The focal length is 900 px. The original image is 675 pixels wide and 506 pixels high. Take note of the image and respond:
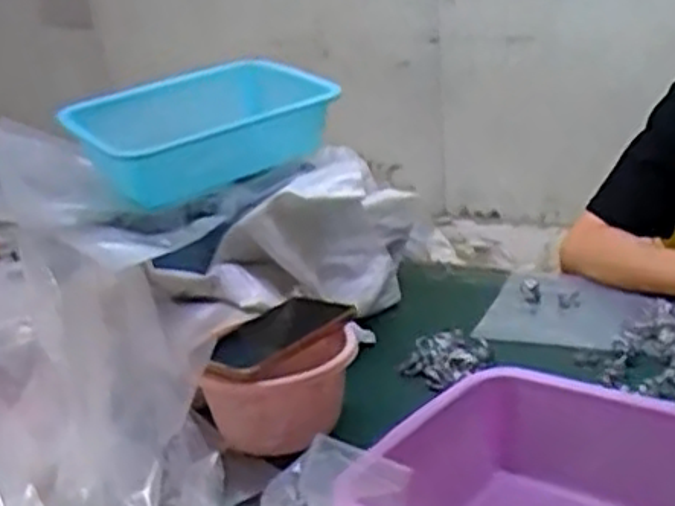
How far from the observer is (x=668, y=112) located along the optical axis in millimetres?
1044

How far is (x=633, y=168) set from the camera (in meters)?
1.073

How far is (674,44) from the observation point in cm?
174.7

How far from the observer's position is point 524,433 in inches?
27.32

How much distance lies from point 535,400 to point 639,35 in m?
1.269

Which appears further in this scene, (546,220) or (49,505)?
(546,220)

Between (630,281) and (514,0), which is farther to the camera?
(514,0)

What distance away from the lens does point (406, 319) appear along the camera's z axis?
1004 millimetres

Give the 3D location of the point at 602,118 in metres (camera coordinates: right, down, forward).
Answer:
(0.551, -0.280, 1.861)

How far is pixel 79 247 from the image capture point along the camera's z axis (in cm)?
86.2

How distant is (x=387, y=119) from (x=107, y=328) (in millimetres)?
1254

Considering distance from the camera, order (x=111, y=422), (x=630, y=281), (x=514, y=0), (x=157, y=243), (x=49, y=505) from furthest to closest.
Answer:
(x=514, y=0)
(x=630, y=281)
(x=157, y=243)
(x=111, y=422)
(x=49, y=505)

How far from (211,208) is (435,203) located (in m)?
1.263

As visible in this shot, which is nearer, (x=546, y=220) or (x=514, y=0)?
(x=514, y=0)

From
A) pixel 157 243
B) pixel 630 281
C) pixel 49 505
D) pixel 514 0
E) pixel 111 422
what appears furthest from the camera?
pixel 514 0

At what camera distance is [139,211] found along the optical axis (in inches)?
34.90

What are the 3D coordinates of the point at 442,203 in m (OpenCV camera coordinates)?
(0.242, -0.114, 2.061)

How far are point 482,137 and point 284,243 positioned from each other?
115.1cm

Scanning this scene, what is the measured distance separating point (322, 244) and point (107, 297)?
23.9 centimetres

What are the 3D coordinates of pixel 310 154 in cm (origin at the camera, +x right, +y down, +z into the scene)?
(-2.9, -10.5, 96.1)

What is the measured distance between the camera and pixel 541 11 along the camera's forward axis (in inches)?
69.19

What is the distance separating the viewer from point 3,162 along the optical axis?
92.6 centimetres

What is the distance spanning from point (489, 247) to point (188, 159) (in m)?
1.091
